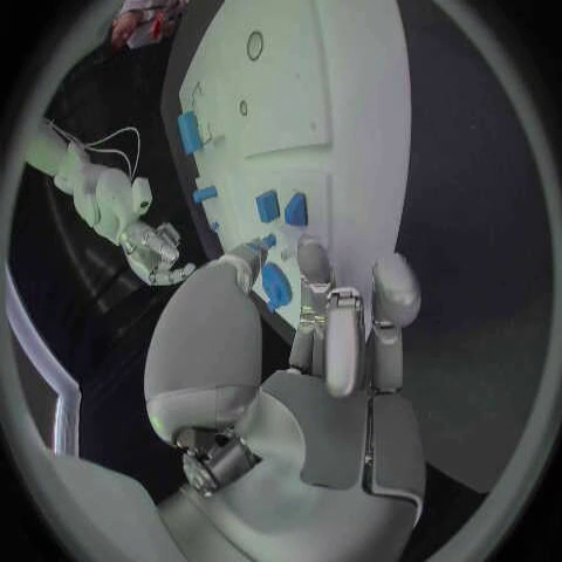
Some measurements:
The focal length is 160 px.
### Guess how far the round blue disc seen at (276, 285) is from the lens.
224 millimeters

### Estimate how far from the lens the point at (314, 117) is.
84 millimeters

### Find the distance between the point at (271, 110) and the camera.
102 millimeters

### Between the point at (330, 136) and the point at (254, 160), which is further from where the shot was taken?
The point at (254, 160)

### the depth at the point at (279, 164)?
131 millimeters

